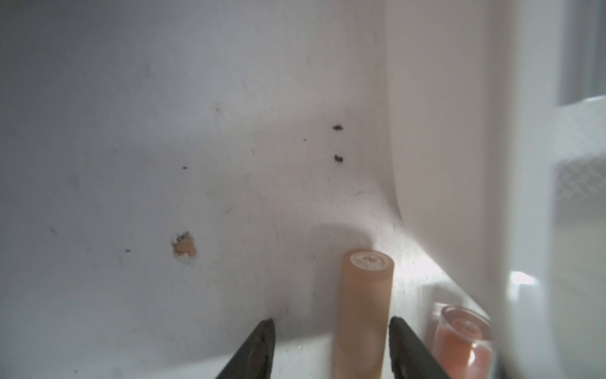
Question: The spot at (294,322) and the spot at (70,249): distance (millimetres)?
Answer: About 95 millimetres.

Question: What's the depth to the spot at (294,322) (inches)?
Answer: About 3.9 inches.

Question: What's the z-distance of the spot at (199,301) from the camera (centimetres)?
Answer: About 9.3 centimetres.

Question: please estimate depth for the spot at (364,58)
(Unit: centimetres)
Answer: About 7.9 centimetres.

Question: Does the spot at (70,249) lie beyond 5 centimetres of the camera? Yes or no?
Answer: Yes.

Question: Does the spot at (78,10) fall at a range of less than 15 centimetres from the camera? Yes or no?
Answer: Yes.

